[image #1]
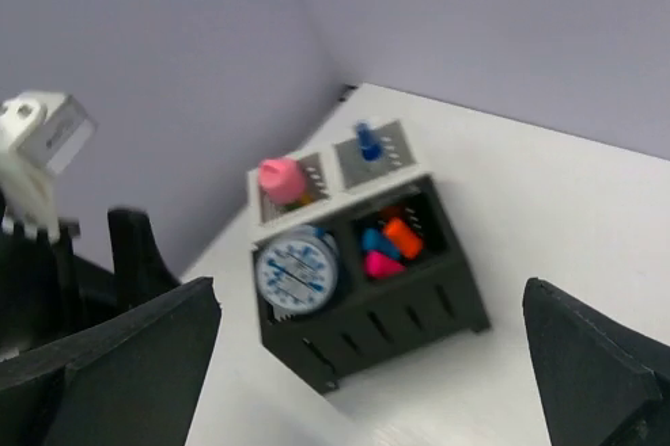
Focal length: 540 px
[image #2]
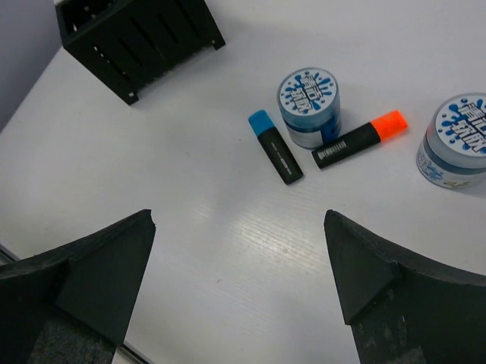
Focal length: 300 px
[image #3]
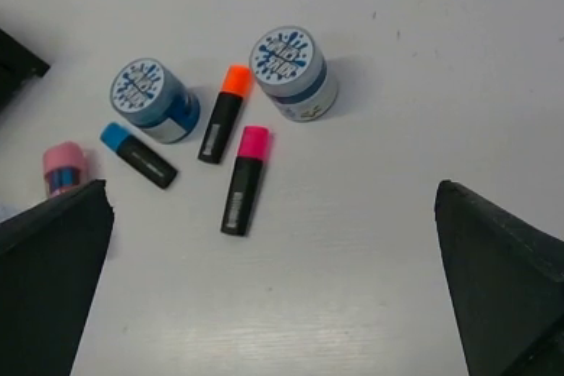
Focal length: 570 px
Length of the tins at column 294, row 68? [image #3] 9.2 cm
